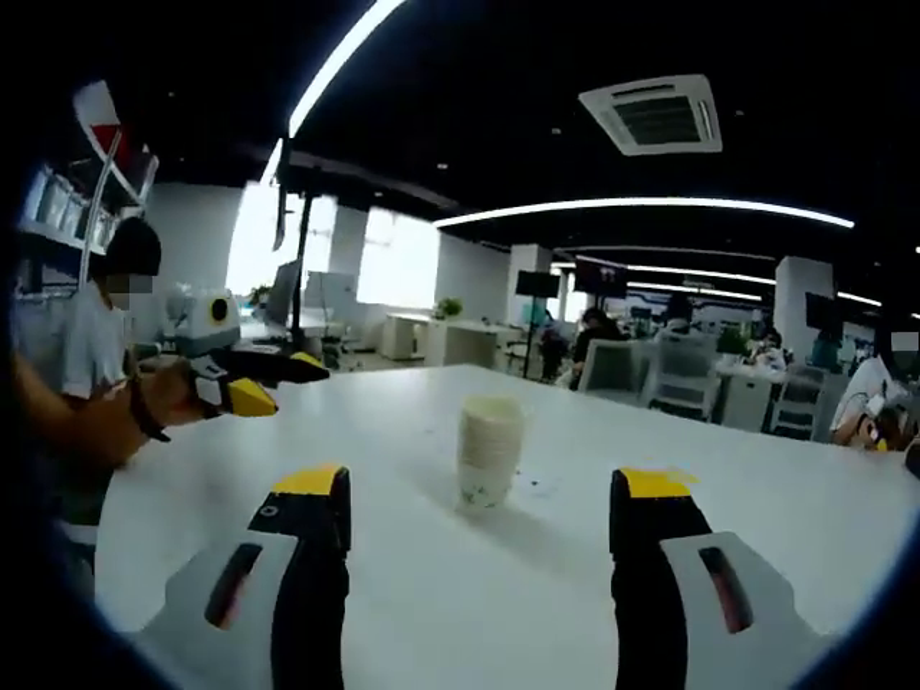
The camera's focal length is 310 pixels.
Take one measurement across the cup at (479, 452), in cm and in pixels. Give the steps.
Actual size ~ 6.9 cm
Opposite edges: (457, 451), (519, 455)
Size in the image = sqrt((519 - 457)**2 + (455 - 451)**2) = 62 px
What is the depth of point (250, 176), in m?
3.37
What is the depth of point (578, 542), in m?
0.28
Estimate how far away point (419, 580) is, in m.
0.22
